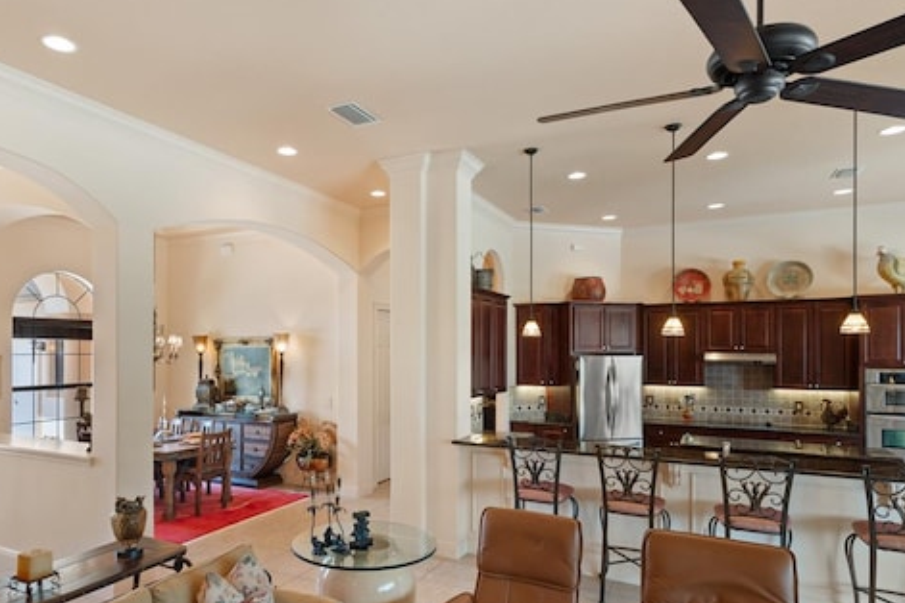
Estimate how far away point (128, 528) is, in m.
3.250
